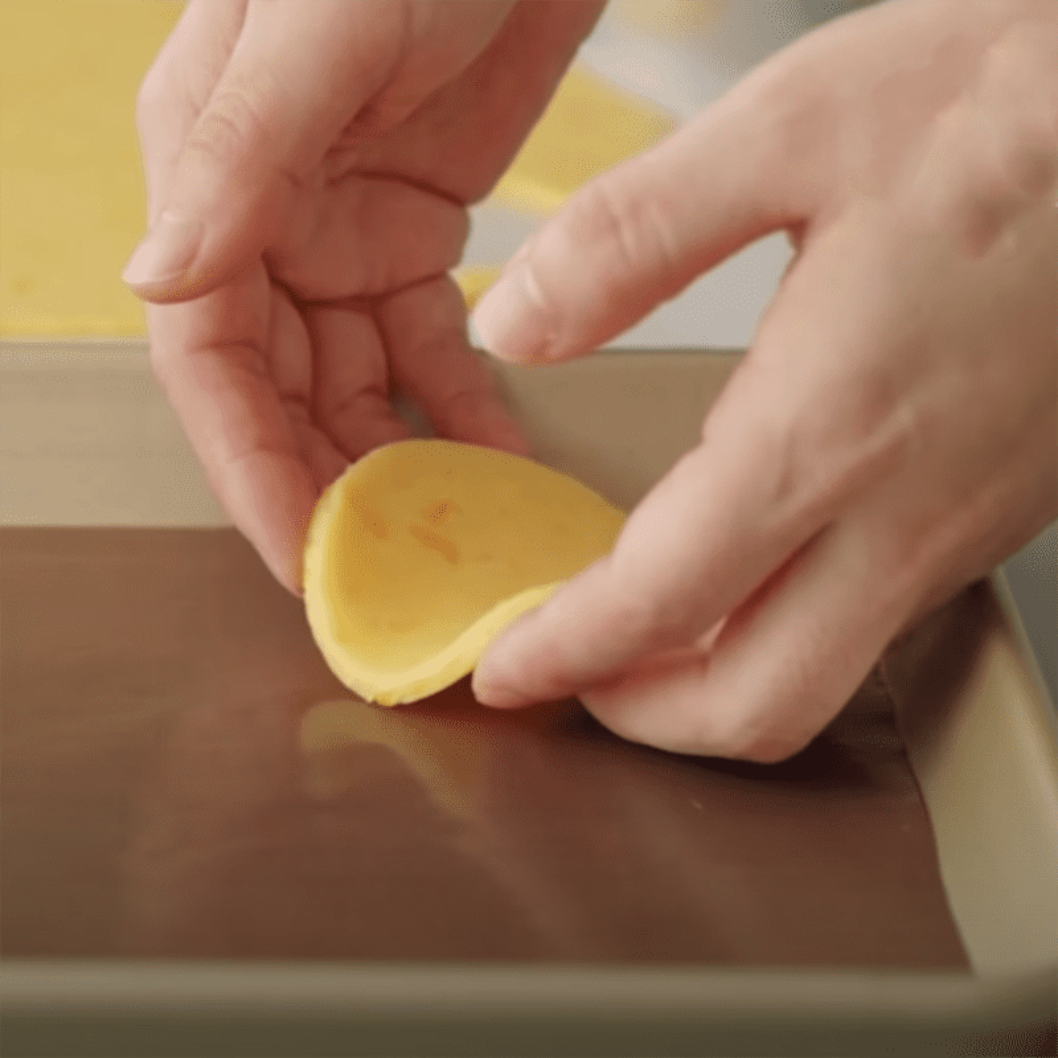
Looking at this photo, would you say pixel (820, 512) is nearer to the camera than the yellow dough near (439, 560)?
yep
Which one's further back, pixel (126, 528) or pixel (839, 632)?
pixel (126, 528)
depth from camera for pixel (179, 725)
Round it.
32 cm
need distance the yellow dough near (439, 560) to pixel (126, 528)
Round it.
7 cm
